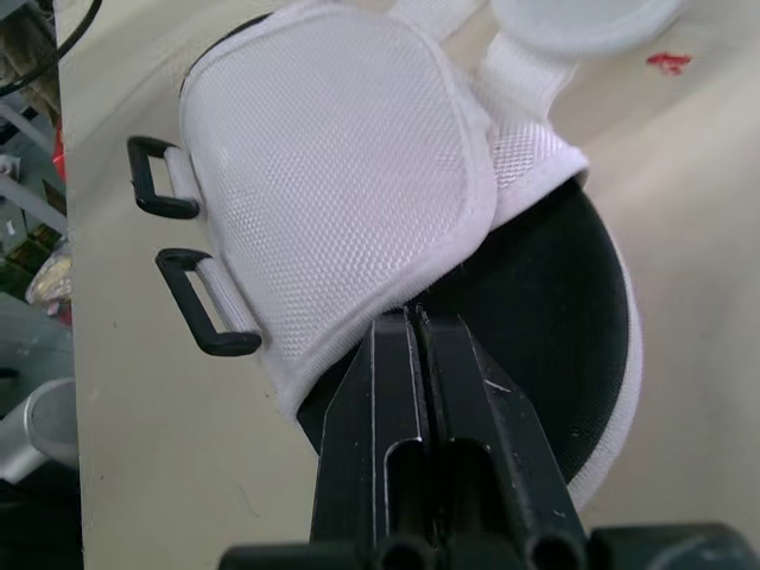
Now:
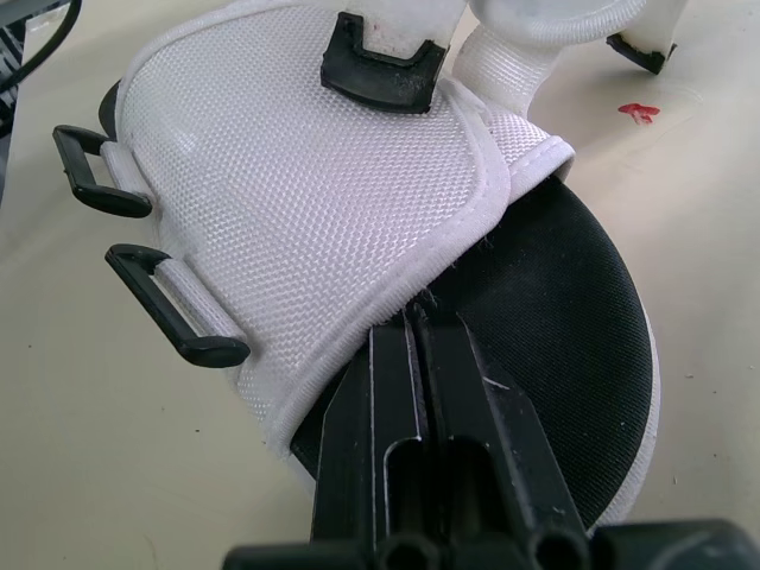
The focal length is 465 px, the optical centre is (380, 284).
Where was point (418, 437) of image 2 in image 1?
on the gripper
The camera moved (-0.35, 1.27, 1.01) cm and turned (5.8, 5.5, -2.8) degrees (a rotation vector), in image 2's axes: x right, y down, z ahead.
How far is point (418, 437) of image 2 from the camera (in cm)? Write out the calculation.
Same point in image 1: it moves with the camera, so can't triangulate
Depth by eye: about 6.0 cm
